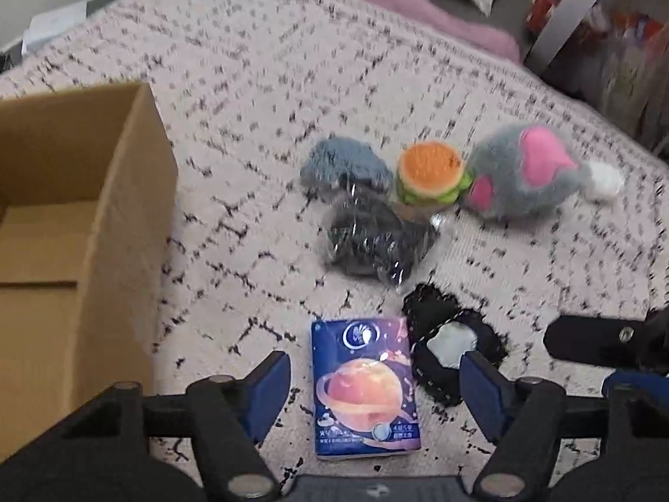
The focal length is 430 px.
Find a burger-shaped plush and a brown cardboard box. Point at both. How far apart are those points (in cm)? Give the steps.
Burger-shaped plush: pixel (431, 169), depth ≈ 30.1 cm
Brown cardboard box: pixel (45, 198), depth ≈ 23.8 cm
Gap across the image ≈ 27.4 cm
Depth gap = 30.1 − 23.8 = 6.3 cm
Distance = √(gap across the image² + depth gap²) = √(27.4² + 6.3²) = 28.1 cm
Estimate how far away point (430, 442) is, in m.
0.22
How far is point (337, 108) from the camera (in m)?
0.36
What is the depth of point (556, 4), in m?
0.58
